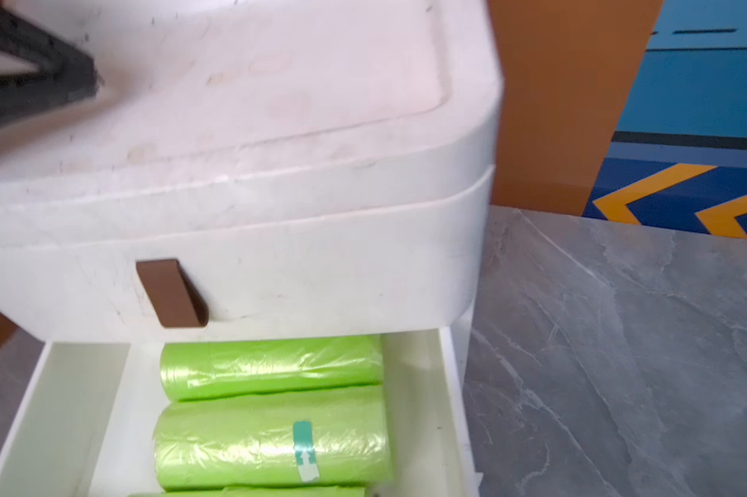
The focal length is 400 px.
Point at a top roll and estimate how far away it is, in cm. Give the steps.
Pixel: (225, 369)
Edges: (160, 372), (382, 363)
Apparent size = √((382 − 160)² + (372 − 363)²) = 222 px
True size ≈ 13.3 cm
Depth = focal length × true size ÷ apparent size = 400 × 13.3 ÷ 222 = 24.0 cm
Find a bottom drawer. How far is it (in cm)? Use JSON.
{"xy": [62, 443], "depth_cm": 25.1}
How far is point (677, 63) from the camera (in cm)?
30.6
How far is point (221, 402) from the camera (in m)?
0.229
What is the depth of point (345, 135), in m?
0.132
